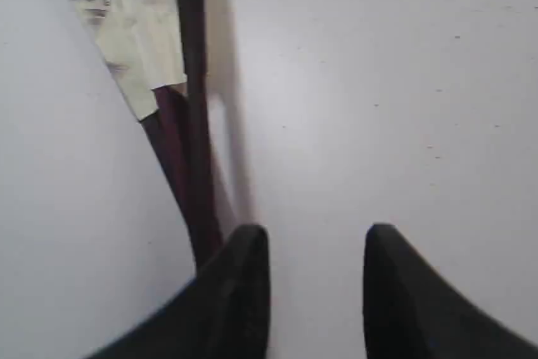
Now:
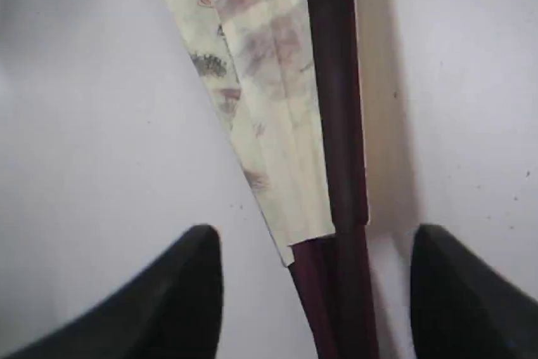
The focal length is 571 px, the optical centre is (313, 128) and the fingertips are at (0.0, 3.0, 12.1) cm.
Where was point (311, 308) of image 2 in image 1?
[165, 138]
